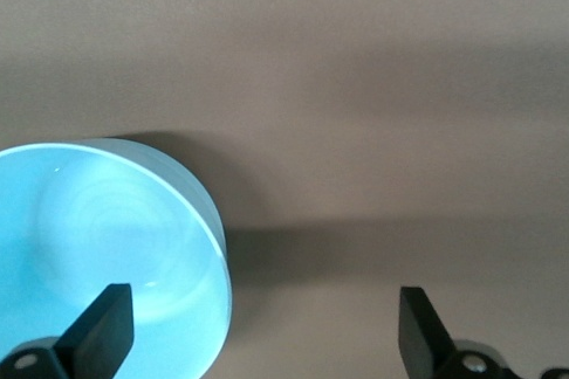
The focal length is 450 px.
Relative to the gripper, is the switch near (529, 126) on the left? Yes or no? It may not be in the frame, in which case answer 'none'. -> none
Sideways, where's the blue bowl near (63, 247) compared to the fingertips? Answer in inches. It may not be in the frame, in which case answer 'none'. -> left by 4.0
